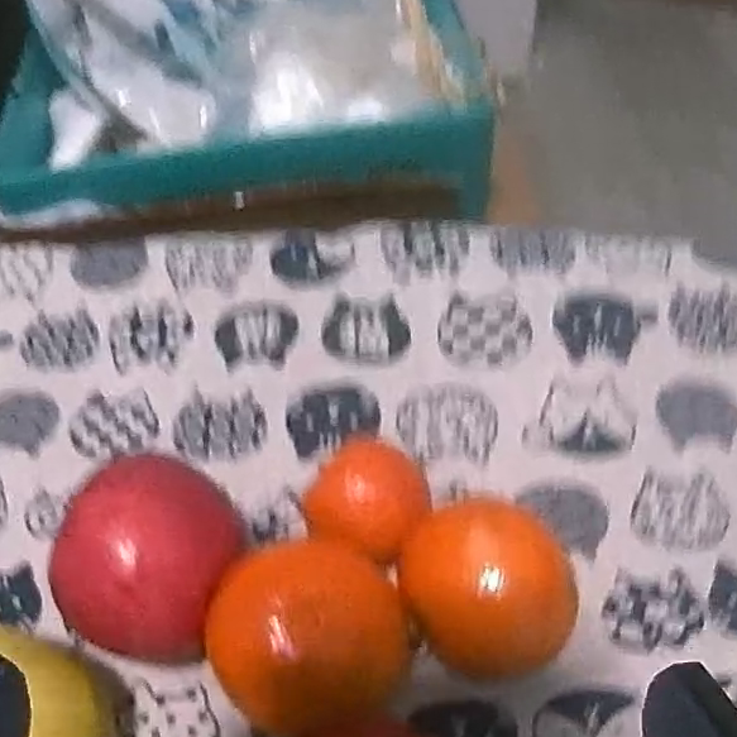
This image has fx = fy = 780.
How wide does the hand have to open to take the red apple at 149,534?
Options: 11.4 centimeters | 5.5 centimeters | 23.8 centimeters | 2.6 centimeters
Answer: 5.5 centimeters
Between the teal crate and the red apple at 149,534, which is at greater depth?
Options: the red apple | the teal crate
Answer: the teal crate
